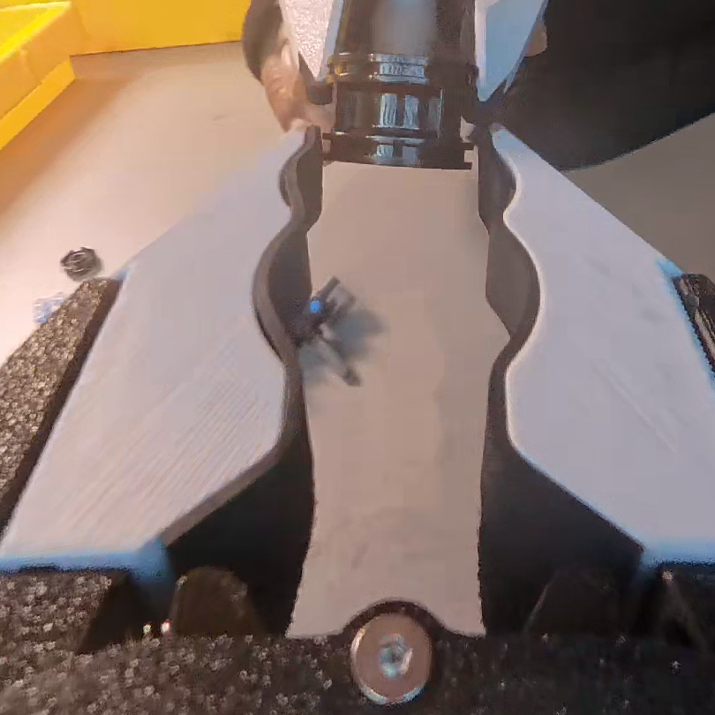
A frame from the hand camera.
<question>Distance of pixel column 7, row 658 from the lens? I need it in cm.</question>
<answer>6 centimeters</answer>
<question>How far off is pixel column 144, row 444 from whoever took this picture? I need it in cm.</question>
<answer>8 centimeters</answer>
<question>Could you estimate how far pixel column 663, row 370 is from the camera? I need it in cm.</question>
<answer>8 centimeters</answer>
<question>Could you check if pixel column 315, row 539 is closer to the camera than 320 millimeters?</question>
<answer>yes</answer>
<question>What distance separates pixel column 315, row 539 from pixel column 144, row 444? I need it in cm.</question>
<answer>16 centimeters</answer>
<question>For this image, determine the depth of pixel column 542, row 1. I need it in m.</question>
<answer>0.16 meters</answer>
